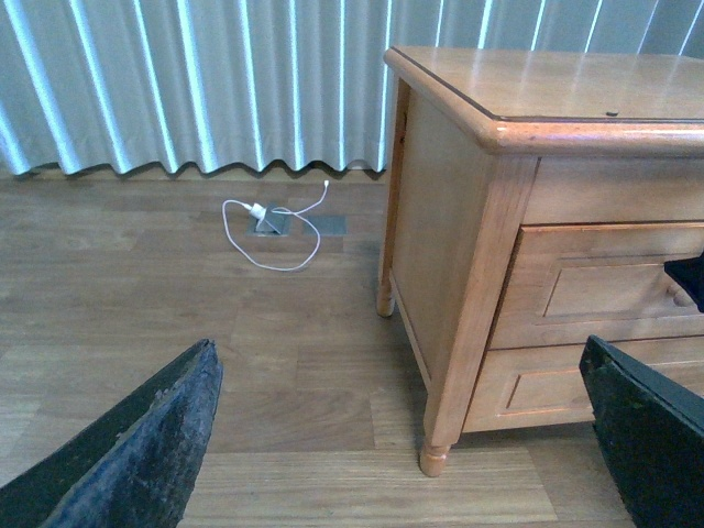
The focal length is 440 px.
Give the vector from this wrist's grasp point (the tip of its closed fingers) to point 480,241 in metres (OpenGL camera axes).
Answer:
(0.105, 0.047, -0.286)

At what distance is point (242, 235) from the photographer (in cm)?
118.0

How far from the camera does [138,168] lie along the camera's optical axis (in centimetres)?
149.8

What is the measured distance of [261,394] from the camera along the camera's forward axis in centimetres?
75.4

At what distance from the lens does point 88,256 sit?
3.517 ft

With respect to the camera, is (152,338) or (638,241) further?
(152,338)

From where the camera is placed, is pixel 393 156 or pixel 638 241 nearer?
pixel 638 241

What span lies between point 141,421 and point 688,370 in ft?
2.16

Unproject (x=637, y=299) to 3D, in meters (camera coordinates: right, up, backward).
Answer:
(0.300, -0.031, -0.457)

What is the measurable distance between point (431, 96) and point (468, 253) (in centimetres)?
16.4

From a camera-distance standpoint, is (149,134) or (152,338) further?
(149,134)

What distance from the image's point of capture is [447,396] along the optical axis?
51.3 centimetres

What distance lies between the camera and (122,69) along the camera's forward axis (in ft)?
4.19

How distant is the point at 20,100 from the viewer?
1.30 metres

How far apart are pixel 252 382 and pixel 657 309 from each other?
2.002 feet

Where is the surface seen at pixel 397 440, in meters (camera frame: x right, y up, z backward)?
(0.072, -0.267, -0.685)

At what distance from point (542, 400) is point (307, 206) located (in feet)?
3.15

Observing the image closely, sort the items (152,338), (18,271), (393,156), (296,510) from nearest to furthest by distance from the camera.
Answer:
1. (296,510)
2. (393,156)
3. (152,338)
4. (18,271)

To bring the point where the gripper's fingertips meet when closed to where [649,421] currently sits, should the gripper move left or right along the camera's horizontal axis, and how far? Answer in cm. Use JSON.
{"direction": "right", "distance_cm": 4.5}

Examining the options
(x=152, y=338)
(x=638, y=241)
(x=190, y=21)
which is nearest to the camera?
(x=638, y=241)

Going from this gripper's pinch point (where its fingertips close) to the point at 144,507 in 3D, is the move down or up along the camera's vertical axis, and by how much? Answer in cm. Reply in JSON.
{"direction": "down", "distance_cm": 1.9}

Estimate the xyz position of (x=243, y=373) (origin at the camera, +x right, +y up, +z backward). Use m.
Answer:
(-0.195, -0.186, -0.791)

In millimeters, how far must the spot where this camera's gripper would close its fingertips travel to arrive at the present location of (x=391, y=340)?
785

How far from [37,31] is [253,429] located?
4.176 ft

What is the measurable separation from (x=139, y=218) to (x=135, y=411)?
1311mm

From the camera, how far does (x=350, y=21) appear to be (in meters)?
1.26

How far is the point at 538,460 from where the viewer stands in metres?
0.66
